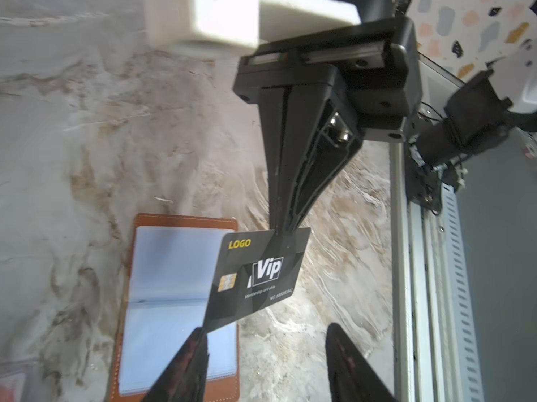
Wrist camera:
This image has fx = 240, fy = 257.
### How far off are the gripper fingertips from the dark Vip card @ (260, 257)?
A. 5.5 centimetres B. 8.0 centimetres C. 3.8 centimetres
A. 5.5 centimetres

